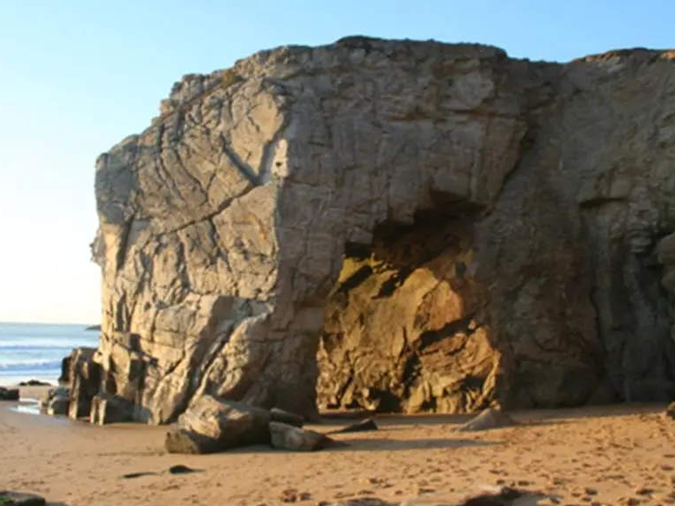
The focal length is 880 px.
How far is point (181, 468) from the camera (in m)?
9.500
